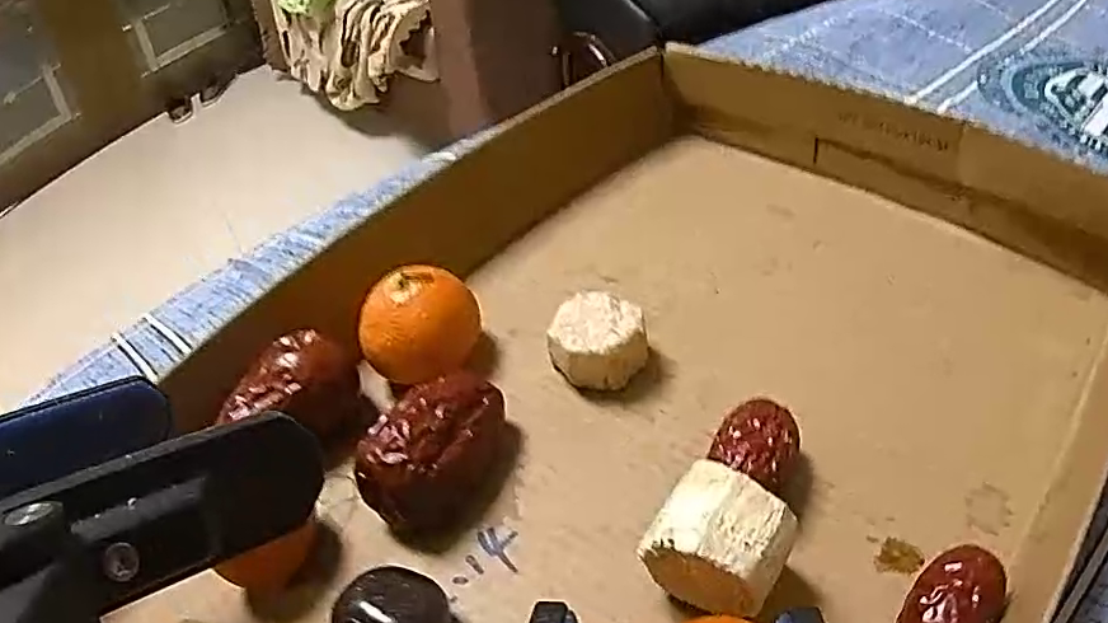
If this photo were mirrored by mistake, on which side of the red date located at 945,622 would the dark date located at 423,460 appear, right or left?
right
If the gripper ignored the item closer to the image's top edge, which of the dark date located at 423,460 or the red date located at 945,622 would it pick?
the red date
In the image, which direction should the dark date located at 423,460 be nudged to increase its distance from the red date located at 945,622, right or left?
left
